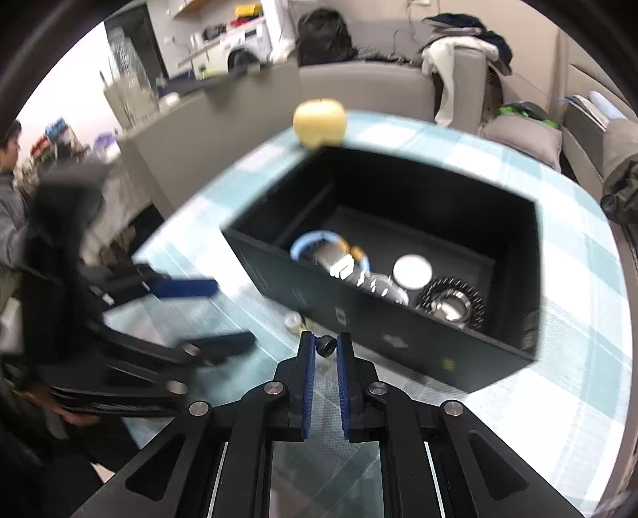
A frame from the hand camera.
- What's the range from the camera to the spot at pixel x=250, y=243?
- about 123 mm
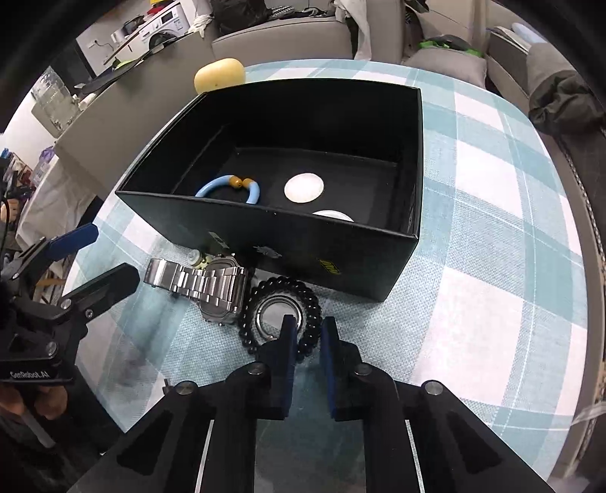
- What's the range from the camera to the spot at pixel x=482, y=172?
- about 158 mm
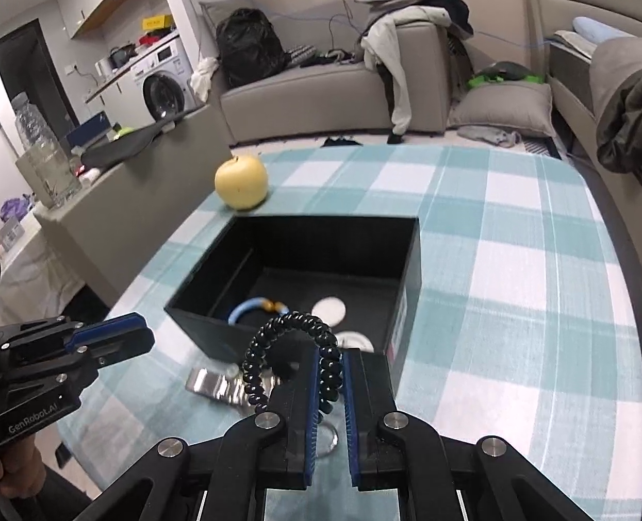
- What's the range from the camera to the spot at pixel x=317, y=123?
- about 1430 mm
